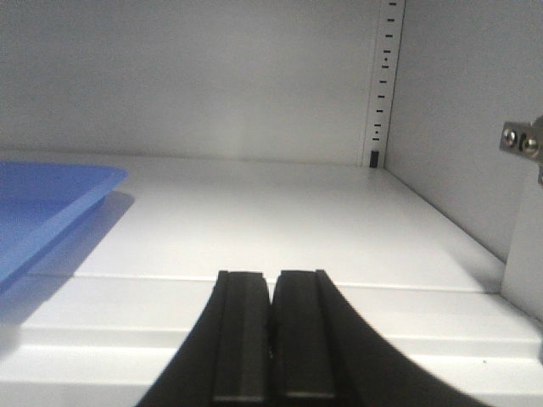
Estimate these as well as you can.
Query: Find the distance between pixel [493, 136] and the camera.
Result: 31.2 cm.
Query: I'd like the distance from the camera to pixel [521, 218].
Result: 24.0 cm.
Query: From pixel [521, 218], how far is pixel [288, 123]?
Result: 38.3 cm.
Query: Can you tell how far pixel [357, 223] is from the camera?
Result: 35.7 cm.
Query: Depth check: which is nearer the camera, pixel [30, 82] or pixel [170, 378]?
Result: Pixel [170, 378].
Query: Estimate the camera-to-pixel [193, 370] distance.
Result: 7.6 cm.
